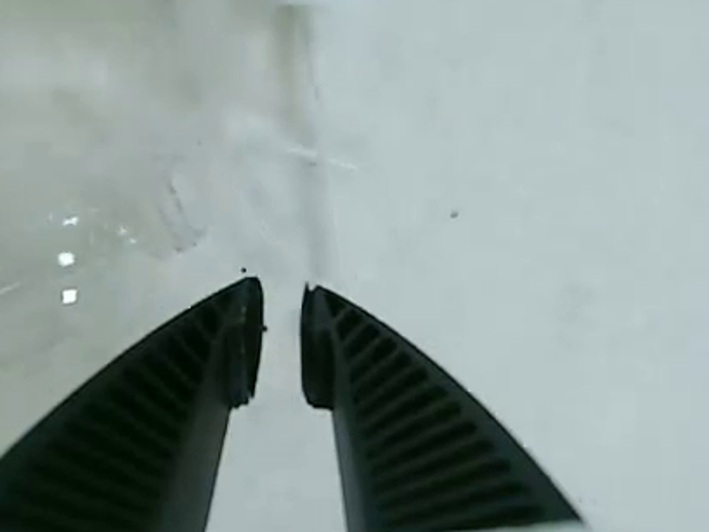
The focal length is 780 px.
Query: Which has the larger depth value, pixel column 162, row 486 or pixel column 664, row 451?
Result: The more distant is pixel column 664, row 451.
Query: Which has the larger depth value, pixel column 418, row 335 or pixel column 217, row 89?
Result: The more distant is pixel column 418, row 335.
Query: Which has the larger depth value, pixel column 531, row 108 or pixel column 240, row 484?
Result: The more distant is pixel column 240, row 484.
